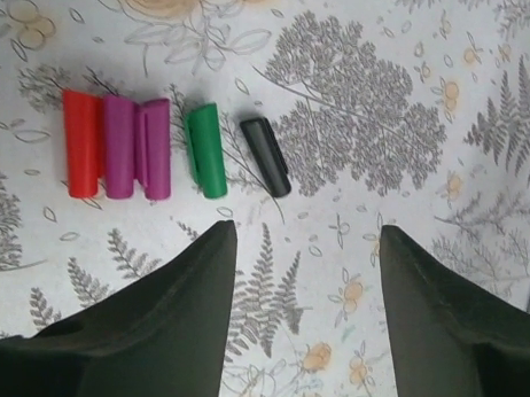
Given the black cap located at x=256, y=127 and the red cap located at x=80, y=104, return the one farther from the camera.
black cap

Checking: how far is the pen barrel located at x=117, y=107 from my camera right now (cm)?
18.7

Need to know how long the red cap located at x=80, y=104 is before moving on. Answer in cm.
3.9

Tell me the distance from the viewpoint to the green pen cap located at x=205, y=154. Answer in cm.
21.2

